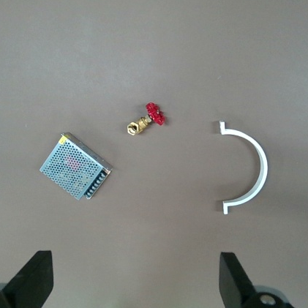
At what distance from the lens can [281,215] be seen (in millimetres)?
618

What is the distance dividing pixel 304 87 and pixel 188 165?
0.920 feet

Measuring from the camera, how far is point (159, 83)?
59.4cm

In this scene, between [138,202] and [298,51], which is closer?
[298,51]

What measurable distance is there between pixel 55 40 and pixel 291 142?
538 millimetres

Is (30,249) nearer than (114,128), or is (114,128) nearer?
(114,128)

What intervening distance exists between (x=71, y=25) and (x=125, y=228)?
0.459 m

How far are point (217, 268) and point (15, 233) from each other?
501mm

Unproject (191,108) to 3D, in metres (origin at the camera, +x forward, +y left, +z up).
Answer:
(0.597, -0.080, 0.095)

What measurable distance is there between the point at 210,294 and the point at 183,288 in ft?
0.222

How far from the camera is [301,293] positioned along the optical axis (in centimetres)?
64.6

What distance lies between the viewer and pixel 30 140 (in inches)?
25.55

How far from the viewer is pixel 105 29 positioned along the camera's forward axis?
1.925ft

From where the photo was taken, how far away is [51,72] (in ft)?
2.019

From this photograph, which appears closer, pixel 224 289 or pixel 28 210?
pixel 224 289

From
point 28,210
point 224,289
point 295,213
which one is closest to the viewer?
point 224,289

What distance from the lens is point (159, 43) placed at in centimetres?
58.0

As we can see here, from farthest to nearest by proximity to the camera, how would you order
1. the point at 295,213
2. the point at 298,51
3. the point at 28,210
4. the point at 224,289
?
1. the point at 28,210
2. the point at 295,213
3. the point at 298,51
4. the point at 224,289

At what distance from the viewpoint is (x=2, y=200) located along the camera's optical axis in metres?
0.685

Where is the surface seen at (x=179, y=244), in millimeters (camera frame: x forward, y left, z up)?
(657, -60, -212)

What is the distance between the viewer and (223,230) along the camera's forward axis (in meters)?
0.638

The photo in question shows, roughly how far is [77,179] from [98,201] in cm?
7.6

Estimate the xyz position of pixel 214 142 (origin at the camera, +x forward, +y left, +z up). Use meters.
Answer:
(0.605, -0.128, 0.023)
